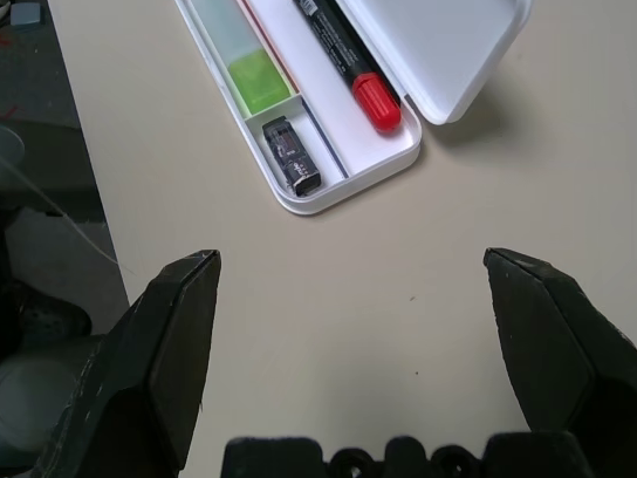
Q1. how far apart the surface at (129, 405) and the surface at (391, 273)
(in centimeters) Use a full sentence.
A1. Between the surface at (129, 405) and the surface at (391, 273), the distance is 17.5 cm.

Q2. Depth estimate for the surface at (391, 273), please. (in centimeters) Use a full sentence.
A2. The estimated depth of the surface at (391, 273) from the camera is 23.5 cm.

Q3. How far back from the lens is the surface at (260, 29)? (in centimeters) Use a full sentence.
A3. Looking through the camera, the surface at (260, 29) is about 28.5 cm away.

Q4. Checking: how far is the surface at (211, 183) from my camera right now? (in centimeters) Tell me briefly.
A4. The surface at (211, 183) is at a depth of 25.8 cm.

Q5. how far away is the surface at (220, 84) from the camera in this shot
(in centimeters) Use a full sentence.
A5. Seen from the camera, the surface at (220, 84) lies at a depth of 27.0 cm.

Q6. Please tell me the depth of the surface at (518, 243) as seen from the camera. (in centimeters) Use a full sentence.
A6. The range from the camera to the surface at (518, 243) is 23.6 cm.

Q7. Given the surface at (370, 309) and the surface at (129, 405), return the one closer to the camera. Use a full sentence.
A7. When the surface at (370, 309) and the surface at (129, 405) are compared by distance to the camera, the closer is the surface at (129, 405).

